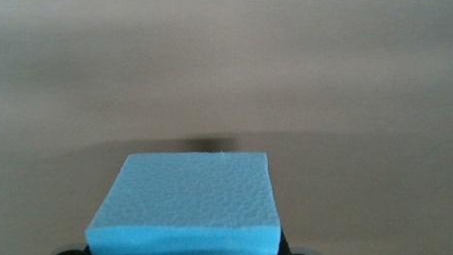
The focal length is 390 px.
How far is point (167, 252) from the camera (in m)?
0.113
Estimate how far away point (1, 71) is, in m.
0.183
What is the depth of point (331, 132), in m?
0.190
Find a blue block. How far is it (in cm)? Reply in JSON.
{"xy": [183, 233], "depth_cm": 11.2}
